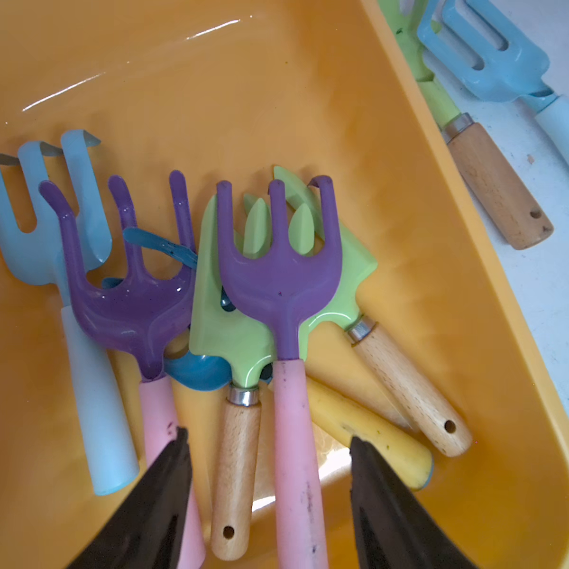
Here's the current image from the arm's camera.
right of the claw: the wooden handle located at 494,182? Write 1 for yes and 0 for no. 1
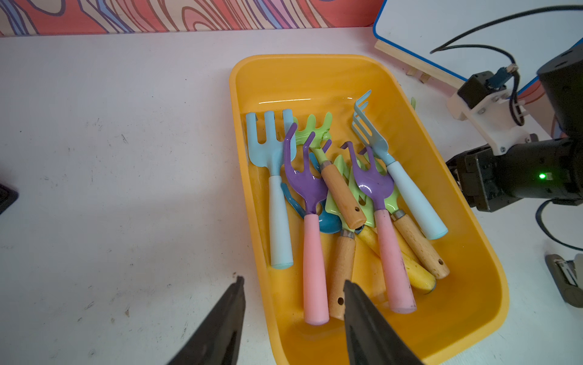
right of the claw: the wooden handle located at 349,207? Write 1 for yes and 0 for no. 1
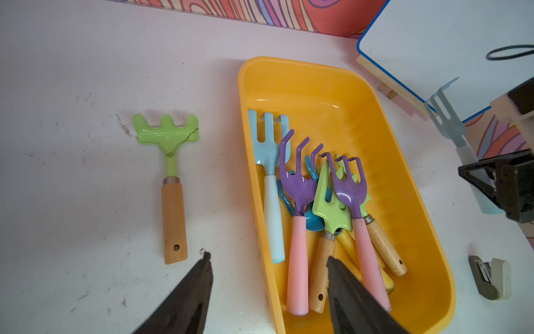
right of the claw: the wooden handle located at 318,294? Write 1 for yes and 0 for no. 1
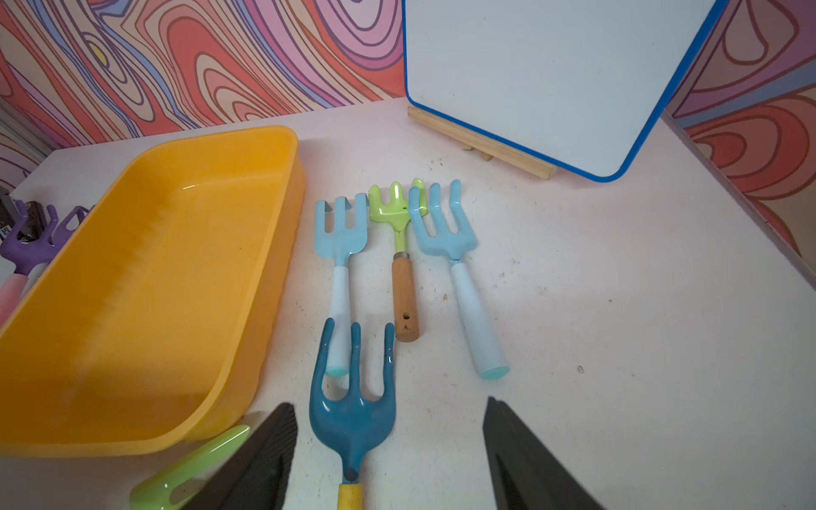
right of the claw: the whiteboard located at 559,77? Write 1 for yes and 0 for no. 1
